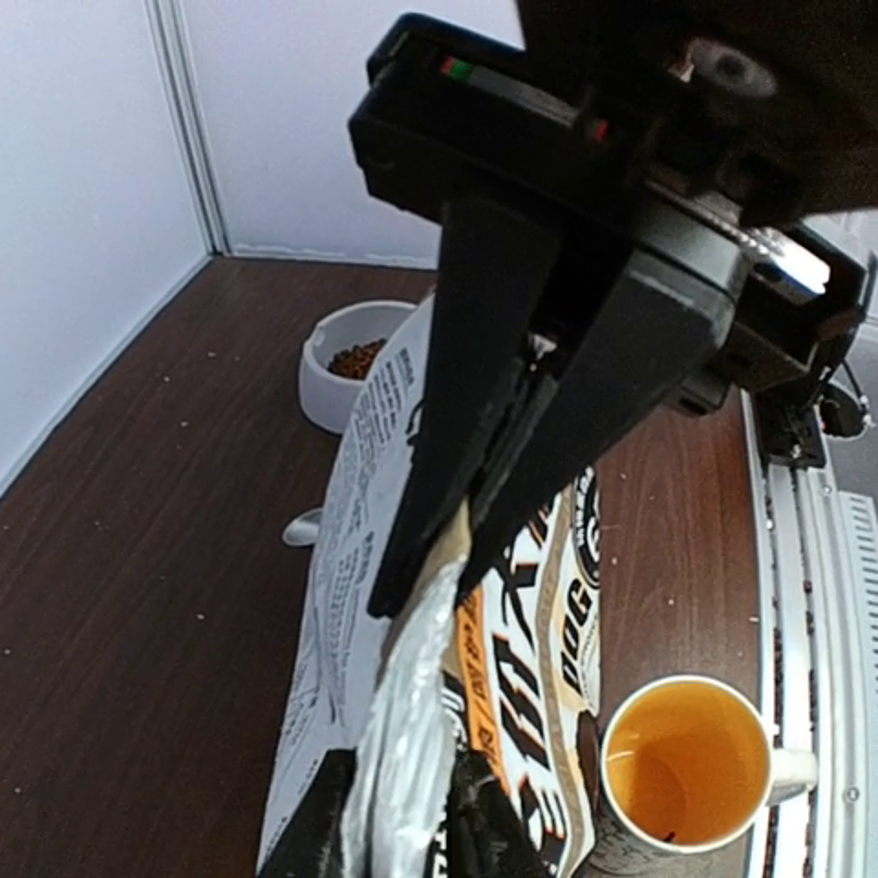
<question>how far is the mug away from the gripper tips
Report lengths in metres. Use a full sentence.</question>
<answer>The mug sits 0.305 m from the gripper's fingertips.</answer>
